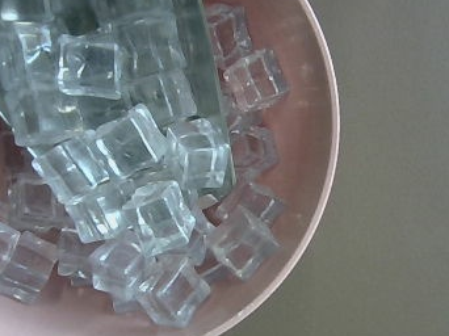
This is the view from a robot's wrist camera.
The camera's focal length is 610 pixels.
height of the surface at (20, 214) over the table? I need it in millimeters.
52 mm
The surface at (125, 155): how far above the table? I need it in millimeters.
89 mm
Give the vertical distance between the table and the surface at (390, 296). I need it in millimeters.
0 mm
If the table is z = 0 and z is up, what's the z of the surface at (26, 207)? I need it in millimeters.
52 mm
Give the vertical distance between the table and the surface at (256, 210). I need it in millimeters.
67 mm
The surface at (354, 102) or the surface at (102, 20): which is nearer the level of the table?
the surface at (354, 102)
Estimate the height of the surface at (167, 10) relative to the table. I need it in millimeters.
89 mm
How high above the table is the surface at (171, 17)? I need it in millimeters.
89 mm
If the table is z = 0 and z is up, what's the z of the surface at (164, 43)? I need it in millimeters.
88 mm
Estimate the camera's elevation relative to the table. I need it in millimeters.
344 mm
